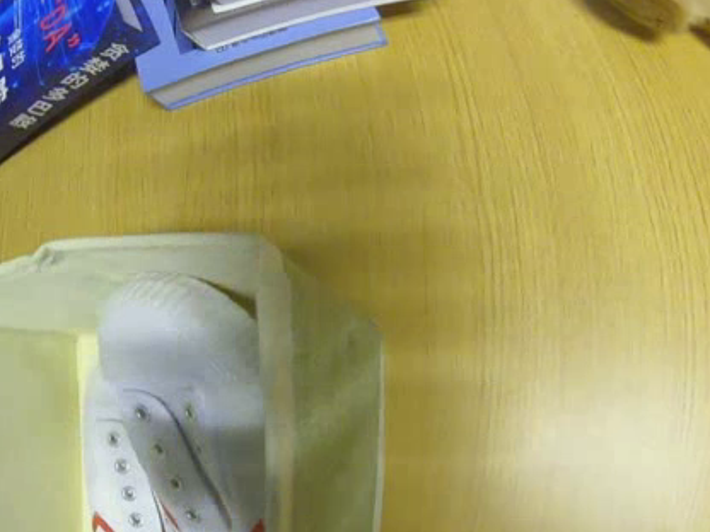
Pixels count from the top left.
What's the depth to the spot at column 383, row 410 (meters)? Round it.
0.30 meters.

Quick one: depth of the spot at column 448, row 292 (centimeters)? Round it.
31 centimeters.

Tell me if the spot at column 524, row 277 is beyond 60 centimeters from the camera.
No.

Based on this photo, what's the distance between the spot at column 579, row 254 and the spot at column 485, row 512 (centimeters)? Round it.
17 centimeters.

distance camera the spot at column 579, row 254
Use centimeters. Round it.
30 centimeters.

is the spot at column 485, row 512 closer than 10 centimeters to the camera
No.

